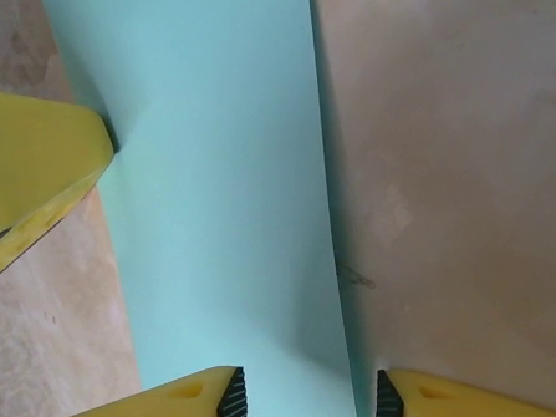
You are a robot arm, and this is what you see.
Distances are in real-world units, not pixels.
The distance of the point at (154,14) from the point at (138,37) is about 9 mm.
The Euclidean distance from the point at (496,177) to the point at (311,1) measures 41 mm.
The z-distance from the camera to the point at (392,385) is 81 mm.
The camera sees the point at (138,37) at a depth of 118 mm.
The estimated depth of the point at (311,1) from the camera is 80 mm.
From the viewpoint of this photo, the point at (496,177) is 66 mm away.
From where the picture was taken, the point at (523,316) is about 69 mm away.
